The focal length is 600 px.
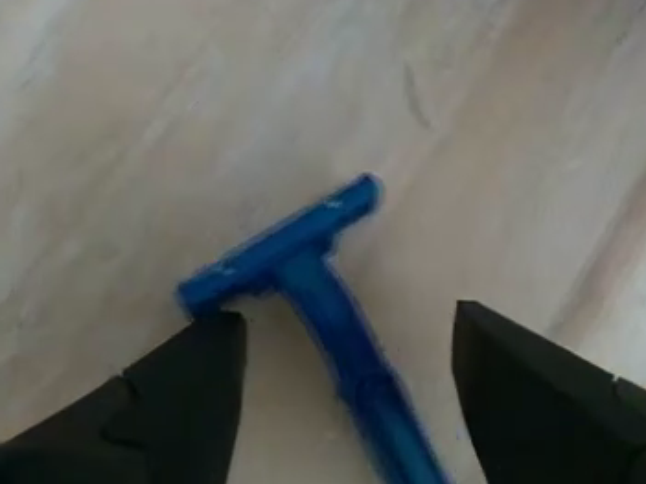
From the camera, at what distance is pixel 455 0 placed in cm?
9.8

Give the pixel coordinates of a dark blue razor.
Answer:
(326, 289)

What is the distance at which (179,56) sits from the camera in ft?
0.288

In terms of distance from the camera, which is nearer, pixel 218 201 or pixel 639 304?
pixel 218 201

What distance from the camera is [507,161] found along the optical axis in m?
0.105

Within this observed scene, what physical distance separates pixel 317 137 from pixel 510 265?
0.042 m

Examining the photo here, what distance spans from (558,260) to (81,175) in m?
0.083

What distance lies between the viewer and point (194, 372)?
0.252 feet

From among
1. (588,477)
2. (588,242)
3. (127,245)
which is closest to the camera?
(588,477)

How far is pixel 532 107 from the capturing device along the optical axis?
0.343 feet

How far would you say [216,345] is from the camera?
3.33 inches

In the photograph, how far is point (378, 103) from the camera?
97 millimetres

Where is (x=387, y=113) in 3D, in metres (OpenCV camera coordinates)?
(0.010, -0.021, 0.098)

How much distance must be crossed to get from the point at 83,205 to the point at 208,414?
36mm

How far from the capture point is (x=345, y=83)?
0.095 m

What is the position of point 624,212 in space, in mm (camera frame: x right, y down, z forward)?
(55, -6, 112)

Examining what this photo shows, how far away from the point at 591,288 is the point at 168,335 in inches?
3.01

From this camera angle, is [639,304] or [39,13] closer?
[39,13]
